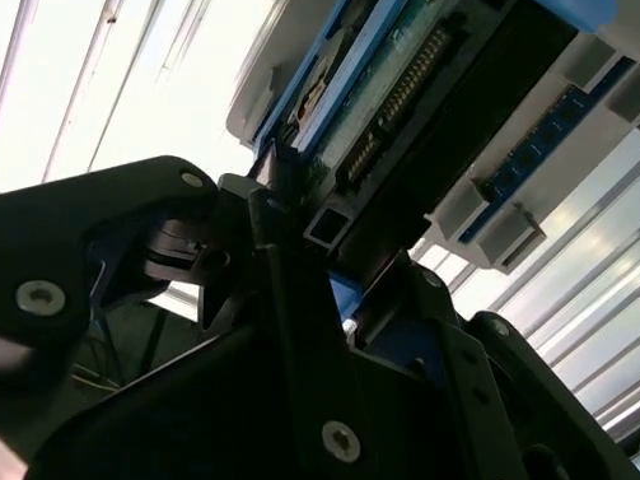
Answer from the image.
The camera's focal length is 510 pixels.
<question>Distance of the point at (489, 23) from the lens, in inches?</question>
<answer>3.8 in</answer>
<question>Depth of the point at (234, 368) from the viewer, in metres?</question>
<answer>0.079 m</answer>
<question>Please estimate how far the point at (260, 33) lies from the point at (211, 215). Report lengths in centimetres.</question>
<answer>19.1 cm</answer>
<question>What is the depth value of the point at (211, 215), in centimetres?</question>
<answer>11.2 cm</answer>
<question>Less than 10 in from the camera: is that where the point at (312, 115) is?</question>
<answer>yes</answer>
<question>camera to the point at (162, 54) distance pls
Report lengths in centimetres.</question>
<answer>27.4 cm</answer>
